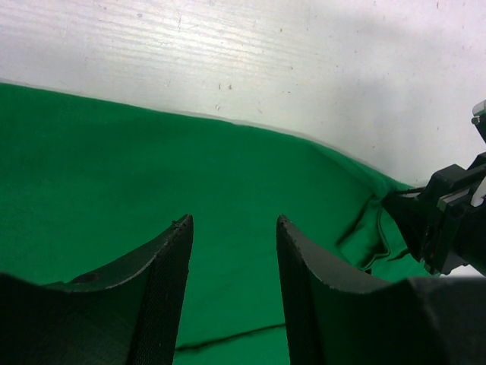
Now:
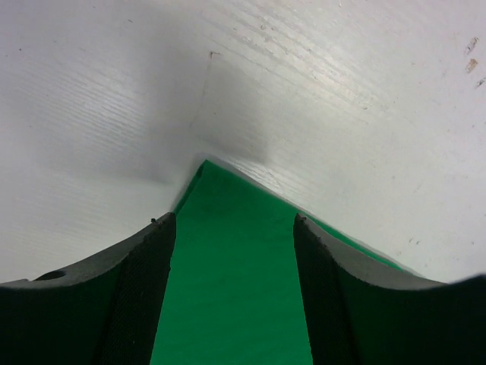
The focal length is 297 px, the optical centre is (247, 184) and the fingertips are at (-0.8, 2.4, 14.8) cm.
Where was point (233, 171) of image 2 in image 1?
out of view
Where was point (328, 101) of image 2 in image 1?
out of view
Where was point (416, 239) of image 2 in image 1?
[226, 83]
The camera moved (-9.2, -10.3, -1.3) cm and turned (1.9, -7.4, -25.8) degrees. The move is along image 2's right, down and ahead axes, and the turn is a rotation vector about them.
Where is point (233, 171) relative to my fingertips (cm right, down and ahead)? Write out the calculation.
Match in image 1: out of view, so can't triangulate
Depth ≈ 17.0 cm
Right of the camera = (x − centre x) × depth / focal length = (233 − 247) × 17.0 / 297 = -0.8 cm
Down from the camera = (y − centre y) × depth / focal length = (171 − 184) × 17.0 / 297 = -0.7 cm
Offset = (right, down, depth) − fingertips = (-0.8, -0.7, 17.0) − (-0.8, 2.4, 14.8) = (0.0, -3.1, 2.2) cm
Would the fingertips close on that exact spot? no
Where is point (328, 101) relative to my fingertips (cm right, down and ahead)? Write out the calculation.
Match in image 1: out of view, so can't triangulate
Depth ≈ 15.9 cm
Right of the camera = (x − centre x) × depth / focal length = (328 − 247) × 15.9 / 297 = 4.3 cm
Down from the camera = (y − centre y) × depth / focal length = (101 − 184) × 15.9 / 297 = -4.4 cm
Offset = (right, down, depth) − fingertips = (4.3, -4.4, 15.9) − (-0.8, 2.4, 14.8) = (5.1, -6.8, 1.1) cm
Would the fingertips close on that exact spot? no
